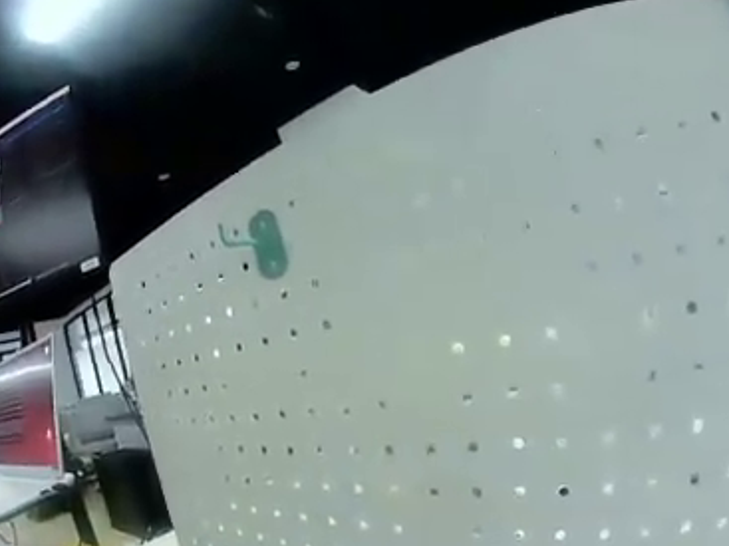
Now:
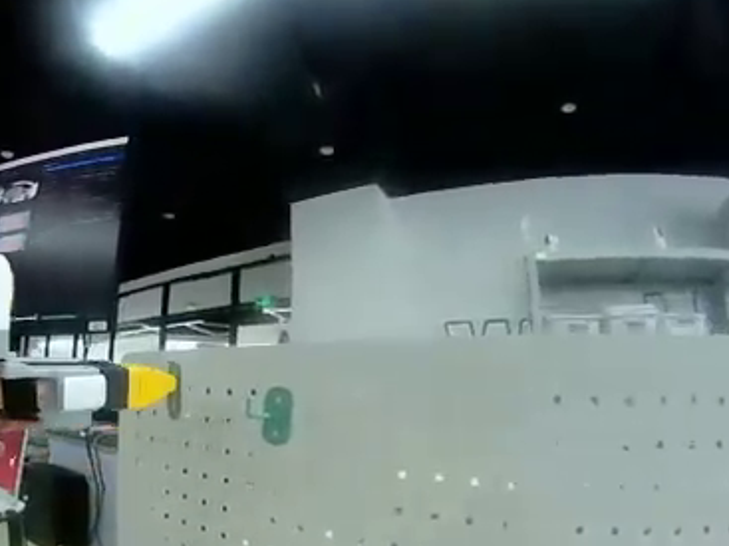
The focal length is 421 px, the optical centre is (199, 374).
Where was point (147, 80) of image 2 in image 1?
[94, 54]
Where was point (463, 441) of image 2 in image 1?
[488, 177]
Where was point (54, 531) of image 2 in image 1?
[139, 514]
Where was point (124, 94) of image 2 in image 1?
[76, 75]
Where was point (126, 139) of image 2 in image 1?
[67, 89]
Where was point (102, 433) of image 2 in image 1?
hidden
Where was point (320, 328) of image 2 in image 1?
hidden
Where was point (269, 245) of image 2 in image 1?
hidden
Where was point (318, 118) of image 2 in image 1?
[273, 36]
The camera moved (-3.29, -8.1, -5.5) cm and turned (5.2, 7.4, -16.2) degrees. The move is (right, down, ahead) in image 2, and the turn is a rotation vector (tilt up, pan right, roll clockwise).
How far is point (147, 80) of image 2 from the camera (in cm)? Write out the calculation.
Match in image 1: (94, 54)
Lens distortion: too large to triangulate
Depth by eye ≈ 199.6 cm
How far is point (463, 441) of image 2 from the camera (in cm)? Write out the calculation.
Match in image 1: (488, 177)
Lens distortion: too large to triangulate
Depth by eye ≈ 22.3 cm
